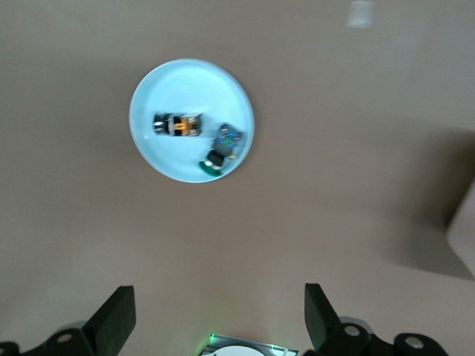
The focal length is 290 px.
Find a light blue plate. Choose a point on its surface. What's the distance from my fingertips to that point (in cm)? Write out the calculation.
Where the fingertips would meet: pixel (221, 289), depth ≈ 16.4 cm
Light blue plate: pixel (182, 85), depth ≈ 42.1 cm
Ahead = object depth − fingertip depth = 42.1 − 16.4 = 25.7 cm
Right of the fingertips ≈ -7.4 cm
Down from the fingertips ≈ -20.3 cm
Distance = √(ahead² + right² + down²) = √(25.7² + (-7.4)² + (-20.3)²) = 33.6 cm
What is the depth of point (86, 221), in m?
0.532
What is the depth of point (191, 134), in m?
0.416
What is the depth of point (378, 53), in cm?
38.5
